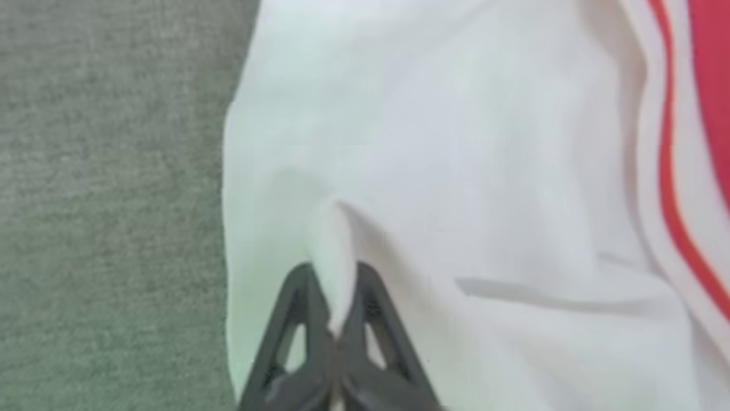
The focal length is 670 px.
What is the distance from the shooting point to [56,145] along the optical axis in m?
0.106

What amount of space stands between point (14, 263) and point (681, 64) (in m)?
0.119

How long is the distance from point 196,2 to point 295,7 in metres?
0.018

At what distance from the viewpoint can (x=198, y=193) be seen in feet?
0.365

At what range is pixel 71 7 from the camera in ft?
0.347

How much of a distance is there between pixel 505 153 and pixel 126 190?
2.51 inches

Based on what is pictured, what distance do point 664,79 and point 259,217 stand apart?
2.89 inches

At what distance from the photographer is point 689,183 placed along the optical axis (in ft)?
0.385

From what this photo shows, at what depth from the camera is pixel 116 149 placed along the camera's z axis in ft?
0.355

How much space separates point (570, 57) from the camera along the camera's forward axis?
0.115 metres

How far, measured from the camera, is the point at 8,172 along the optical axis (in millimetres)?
105

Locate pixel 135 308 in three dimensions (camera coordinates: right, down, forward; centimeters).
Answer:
(-3.9, 1.7, 11.1)

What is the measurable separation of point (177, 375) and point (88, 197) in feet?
0.111

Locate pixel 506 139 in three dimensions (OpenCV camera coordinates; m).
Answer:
(0.023, -0.011, 0.112)

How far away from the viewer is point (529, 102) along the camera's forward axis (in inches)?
4.45

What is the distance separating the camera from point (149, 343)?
0.112 meters

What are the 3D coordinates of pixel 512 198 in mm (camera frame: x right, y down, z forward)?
(24, -1, 113)
